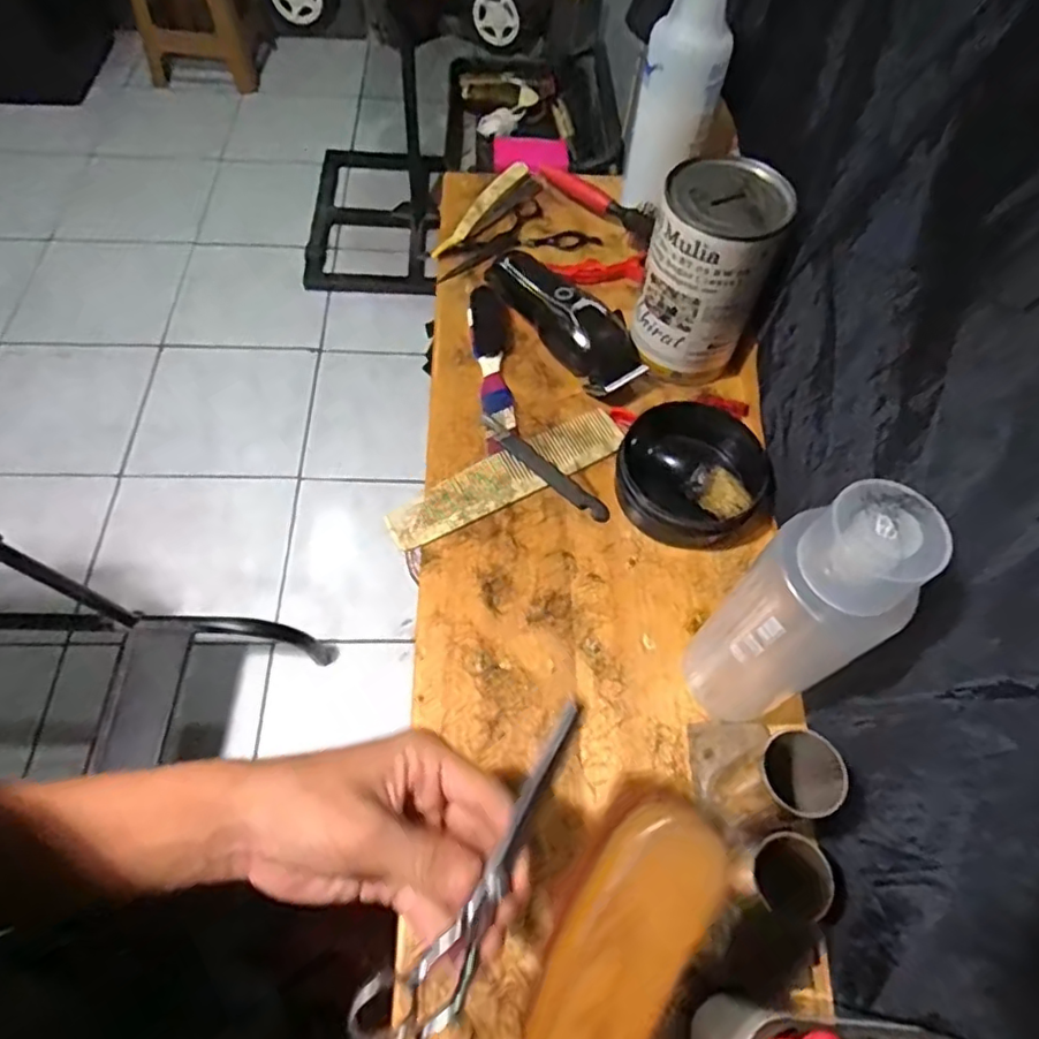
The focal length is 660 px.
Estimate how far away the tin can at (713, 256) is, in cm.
48.7
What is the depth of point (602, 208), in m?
0.627
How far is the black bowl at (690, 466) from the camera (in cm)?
47.4
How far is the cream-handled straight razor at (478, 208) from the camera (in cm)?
62.4
